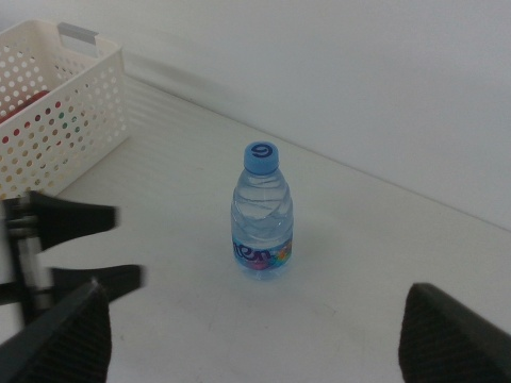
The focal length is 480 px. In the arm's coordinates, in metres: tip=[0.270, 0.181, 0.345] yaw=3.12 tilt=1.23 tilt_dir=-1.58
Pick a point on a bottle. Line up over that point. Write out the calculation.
Bottle: pixel (262, 213)
Spot straight below the gripper: below the image
Error right in the image ~ 0.016 m
Error up in the image ~ 0.269 m
Image right, in the arm's axes = (cos(yaw), sin(yaw)) = (cos(3.12), sin(3.12)) = (-1.000, 0.022)
Image up, in the arm's axes = (-sin(yaw), cos(yaw)) = (-0.022, -1.000)
Move = error right * image right + error up * image up = 0.016 * (-1.000, 0.022) + 0.269 * (-0.022, -1.000) = (-0.022, -0.269) m
New position = tip + move = (0.270, 0.181) + (-0.022, -0.269) = (0.248, -0.088) m
Distance to move = sqrt((-0.022)**2 + (-0.269)**2) = 0.270 m
Already lined up (within 0.02 m)? 0.270 >= 0.02, so no
